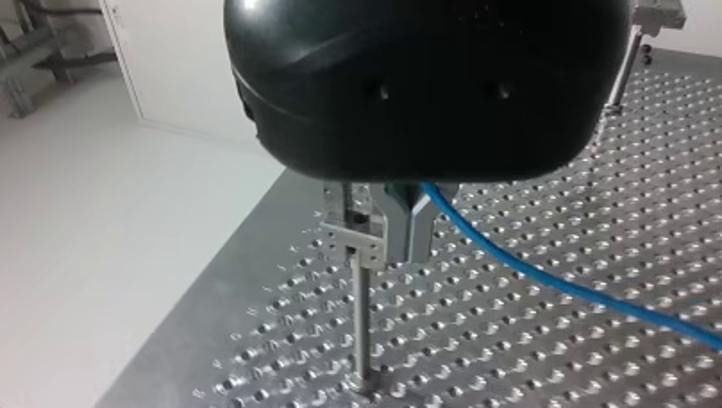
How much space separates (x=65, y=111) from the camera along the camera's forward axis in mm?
1832

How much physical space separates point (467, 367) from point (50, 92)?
204.8 centimetres

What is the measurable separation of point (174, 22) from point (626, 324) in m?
1.406

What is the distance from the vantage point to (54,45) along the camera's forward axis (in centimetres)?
185.2

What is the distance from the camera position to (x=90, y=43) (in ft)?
6.296

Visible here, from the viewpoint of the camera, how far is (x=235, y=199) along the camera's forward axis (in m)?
1.486

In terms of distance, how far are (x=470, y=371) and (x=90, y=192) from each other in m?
1.468

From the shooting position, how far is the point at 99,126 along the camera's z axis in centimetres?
176.8

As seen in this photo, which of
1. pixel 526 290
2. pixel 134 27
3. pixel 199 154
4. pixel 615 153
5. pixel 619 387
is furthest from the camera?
pixel 199 154

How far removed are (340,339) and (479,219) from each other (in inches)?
5.79

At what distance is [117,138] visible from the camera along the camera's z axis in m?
1.714

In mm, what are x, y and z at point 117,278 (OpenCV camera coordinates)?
(-578, 176, 1293)

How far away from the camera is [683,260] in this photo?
37.5cm

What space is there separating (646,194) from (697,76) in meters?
0.235

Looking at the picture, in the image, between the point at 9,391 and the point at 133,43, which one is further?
the point at 133,43

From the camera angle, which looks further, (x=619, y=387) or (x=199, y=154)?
(x=199, y=154)

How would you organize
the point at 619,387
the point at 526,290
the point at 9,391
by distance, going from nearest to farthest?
the point at 619,387 → the point at 526,290 → the point at 9,391

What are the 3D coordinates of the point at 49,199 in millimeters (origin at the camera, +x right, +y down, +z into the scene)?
(-856, -12, 1504)

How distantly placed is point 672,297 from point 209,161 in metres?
1.434

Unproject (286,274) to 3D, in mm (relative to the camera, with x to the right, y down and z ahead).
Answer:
(-51, 49, 372)

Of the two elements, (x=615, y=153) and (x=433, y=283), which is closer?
(x=433, y=283)

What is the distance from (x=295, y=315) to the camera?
0.345 m

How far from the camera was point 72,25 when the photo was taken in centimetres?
186.2
